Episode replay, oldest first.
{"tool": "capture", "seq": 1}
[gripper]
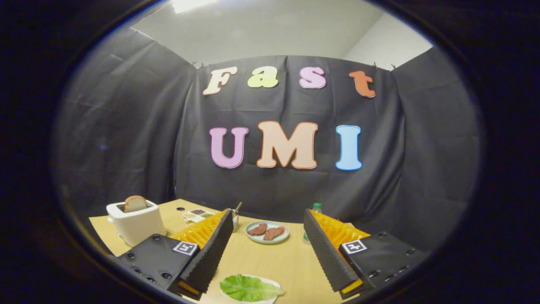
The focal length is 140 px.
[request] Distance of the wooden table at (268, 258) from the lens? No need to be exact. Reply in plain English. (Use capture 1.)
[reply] It's 386 mm away.
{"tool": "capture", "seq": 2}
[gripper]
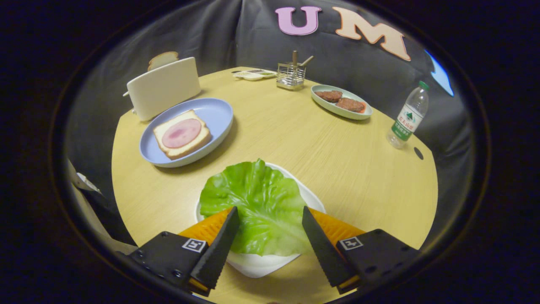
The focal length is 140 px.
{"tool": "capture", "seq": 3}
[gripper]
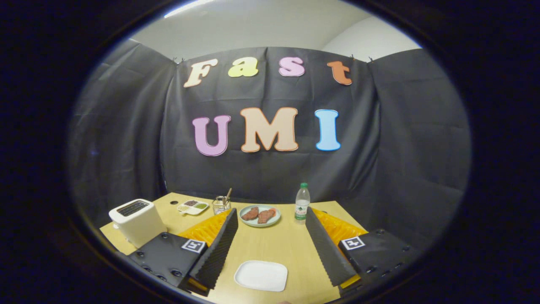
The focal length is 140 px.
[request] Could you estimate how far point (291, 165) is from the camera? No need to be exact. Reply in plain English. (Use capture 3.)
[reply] Close to 838 mm.
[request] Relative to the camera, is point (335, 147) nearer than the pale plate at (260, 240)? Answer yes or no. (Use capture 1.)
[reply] No
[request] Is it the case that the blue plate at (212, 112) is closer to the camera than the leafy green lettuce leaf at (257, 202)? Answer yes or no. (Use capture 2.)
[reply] No
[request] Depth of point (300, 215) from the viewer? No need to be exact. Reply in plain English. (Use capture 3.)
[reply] 535 mm.
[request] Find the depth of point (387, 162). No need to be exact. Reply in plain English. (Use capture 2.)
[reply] Estimated at 227 mm.
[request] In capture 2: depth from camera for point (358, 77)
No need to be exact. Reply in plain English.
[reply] Point (358, 77) sits about 416 mm away.
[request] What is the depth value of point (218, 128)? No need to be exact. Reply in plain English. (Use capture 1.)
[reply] The camera is 940 mm from point (218, 128).
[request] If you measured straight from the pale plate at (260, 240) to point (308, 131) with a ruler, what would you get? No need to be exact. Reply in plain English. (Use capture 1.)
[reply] Best guess: 688 mm.
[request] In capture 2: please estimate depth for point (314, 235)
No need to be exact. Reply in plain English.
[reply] 99 mm from the camera.
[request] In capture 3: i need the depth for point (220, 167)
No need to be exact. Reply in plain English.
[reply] Roughly 859 mm.
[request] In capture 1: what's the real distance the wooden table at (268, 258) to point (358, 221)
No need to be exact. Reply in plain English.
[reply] Best guess: 637 mm.
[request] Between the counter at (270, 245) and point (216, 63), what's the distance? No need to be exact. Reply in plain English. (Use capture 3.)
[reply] ~1369 mm
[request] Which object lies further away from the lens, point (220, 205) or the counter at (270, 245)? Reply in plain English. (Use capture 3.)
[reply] Point (220, 205).
